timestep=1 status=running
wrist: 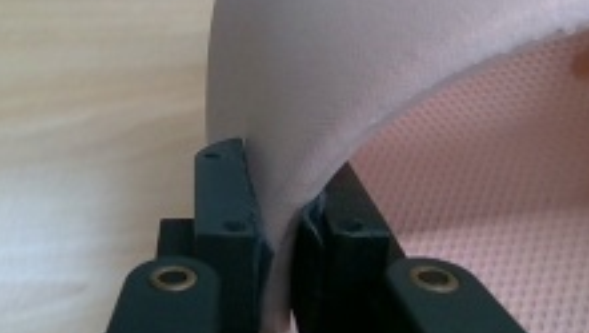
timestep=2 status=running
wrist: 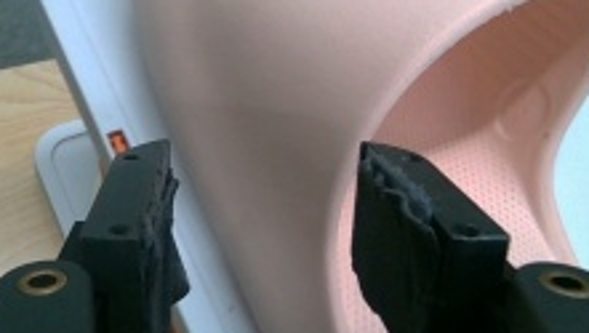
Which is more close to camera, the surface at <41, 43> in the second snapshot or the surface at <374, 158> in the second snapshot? The surface at <374, 158> in the second snapshot.
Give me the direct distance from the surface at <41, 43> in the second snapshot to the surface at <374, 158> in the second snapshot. 1098 millimetres.
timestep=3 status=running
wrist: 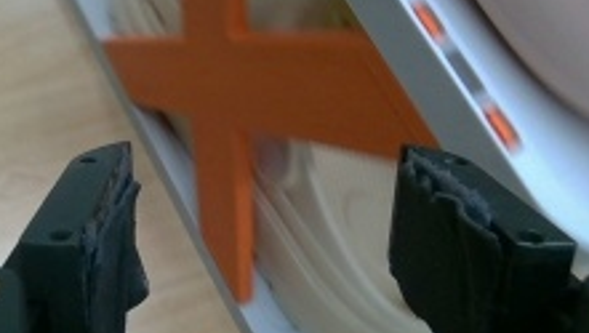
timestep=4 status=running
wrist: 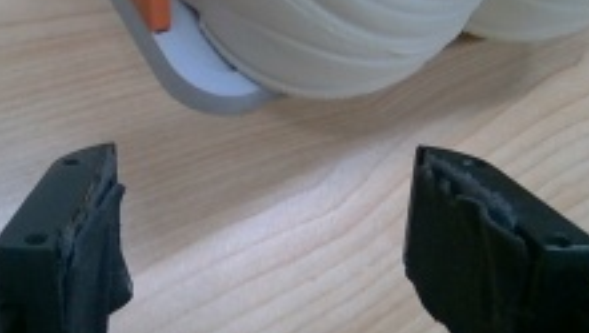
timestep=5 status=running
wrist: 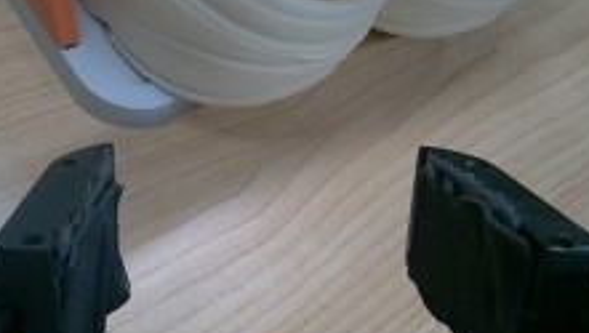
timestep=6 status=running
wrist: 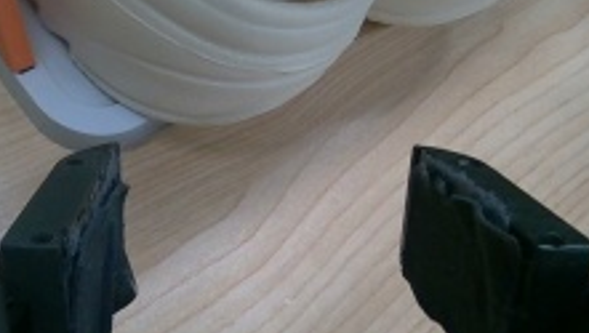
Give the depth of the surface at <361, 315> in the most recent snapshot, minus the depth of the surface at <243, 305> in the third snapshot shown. -67 millimetres.
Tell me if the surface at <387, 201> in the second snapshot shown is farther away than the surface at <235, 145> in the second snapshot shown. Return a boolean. False
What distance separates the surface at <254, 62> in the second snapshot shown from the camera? 153 millimetres.
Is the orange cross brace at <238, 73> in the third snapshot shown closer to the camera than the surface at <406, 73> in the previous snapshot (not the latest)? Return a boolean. True
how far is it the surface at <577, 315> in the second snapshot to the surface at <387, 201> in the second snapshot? 32 millimetres.
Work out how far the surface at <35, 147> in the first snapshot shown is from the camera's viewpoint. 258 millimetres.
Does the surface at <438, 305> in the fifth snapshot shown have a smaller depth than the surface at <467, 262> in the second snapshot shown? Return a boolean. False
